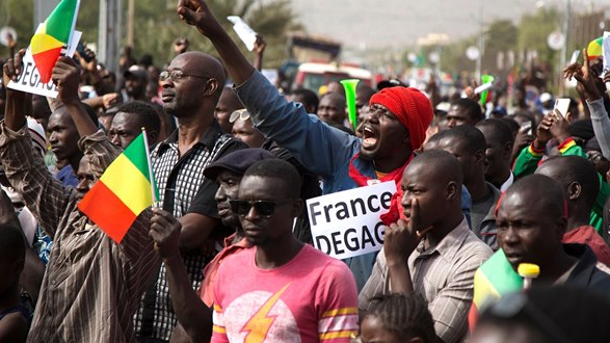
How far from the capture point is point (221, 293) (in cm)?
869

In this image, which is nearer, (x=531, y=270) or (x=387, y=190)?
(x=531, y=270)

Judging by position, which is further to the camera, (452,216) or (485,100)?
(485,100)

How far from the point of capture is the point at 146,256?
1038cm

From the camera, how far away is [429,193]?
365 inches

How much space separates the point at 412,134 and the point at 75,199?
1.65m

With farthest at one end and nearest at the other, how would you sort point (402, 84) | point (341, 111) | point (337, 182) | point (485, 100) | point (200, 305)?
point (485, 100) > point (341, 111) > point (402, 84) > point (337, 182) > point (200, 305)

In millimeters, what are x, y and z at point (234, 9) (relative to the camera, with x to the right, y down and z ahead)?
(-2293, -5243, 74553)

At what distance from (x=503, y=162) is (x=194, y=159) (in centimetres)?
411

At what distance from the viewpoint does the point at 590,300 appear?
12.2 ft

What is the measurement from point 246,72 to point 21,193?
1727 millimetres

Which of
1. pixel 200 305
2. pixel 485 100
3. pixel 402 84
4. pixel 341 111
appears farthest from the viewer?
pixel 485 100

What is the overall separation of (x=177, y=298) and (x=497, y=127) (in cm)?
603

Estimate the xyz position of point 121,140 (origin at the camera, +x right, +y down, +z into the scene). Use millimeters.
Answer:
(-1045, -174, 13054)

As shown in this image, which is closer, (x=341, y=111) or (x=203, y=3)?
(x=203, y=3)

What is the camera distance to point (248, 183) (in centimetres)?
880

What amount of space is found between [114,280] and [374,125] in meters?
1.56

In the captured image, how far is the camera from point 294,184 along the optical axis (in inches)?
351

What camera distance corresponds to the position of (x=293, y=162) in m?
10.8

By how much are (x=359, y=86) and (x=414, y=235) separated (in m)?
13.2

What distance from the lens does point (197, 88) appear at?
11452 millimetres

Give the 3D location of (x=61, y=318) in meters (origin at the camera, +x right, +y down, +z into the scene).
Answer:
(-1.10, 0.66, 10.36)

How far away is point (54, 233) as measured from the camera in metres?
11.6
